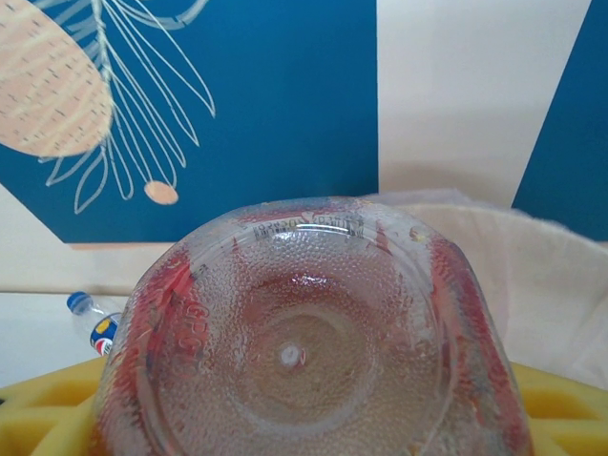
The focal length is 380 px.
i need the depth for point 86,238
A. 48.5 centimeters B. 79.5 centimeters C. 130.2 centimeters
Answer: A
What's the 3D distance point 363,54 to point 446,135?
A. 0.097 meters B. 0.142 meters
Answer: A
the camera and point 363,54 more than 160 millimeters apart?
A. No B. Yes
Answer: B
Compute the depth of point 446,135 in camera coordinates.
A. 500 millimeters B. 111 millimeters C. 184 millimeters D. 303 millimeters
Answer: D
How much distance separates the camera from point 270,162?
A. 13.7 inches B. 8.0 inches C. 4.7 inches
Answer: A
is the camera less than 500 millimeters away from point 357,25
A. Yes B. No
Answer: A
